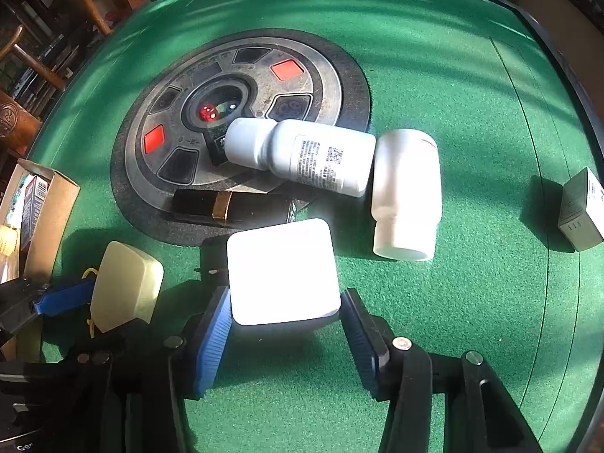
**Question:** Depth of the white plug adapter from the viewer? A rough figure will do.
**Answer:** Approximately 11 cm.

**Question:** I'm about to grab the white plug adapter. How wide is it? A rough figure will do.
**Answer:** I'd put it at 5 cm.

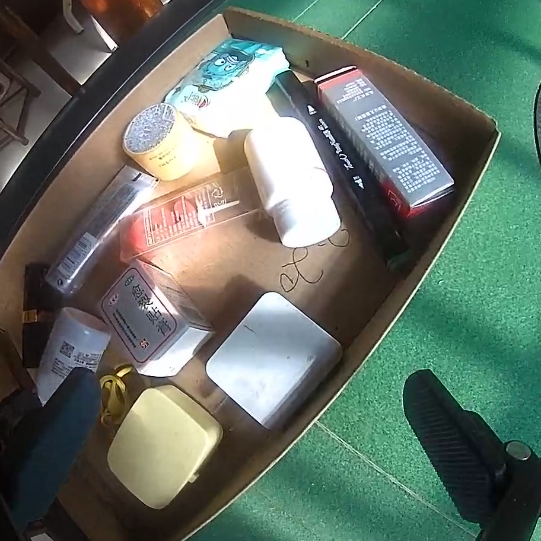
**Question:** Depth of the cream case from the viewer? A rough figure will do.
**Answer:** Approximately 16 cm.

